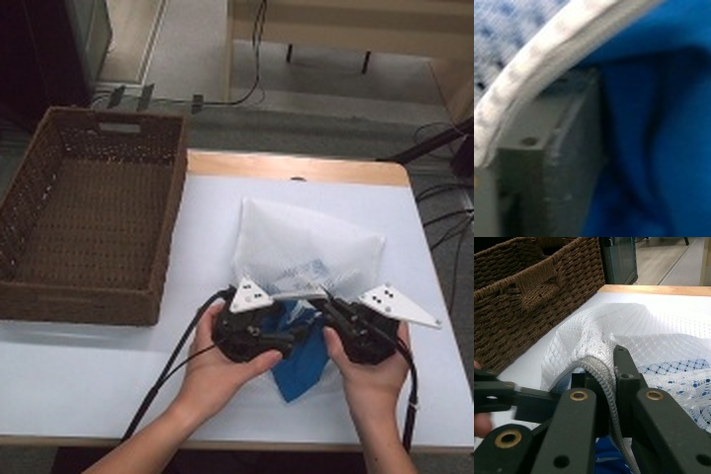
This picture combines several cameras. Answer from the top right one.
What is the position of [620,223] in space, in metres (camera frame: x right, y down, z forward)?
(0.009, 0.033, 0.144)

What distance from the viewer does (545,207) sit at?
75 mm

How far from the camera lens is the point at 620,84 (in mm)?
117

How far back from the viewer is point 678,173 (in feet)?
0.404

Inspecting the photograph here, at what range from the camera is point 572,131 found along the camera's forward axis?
0.278 feet

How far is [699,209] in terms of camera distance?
124 millimetres

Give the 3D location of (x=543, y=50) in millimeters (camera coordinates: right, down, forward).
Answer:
(-9, -13, 88)

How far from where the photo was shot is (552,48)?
88 millimetres

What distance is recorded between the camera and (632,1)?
0.083m

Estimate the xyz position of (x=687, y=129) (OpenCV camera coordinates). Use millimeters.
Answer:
(25, 3, 119)

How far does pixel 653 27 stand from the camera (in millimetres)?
100

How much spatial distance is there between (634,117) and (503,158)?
5.5 cm

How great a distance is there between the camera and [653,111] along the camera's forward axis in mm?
125
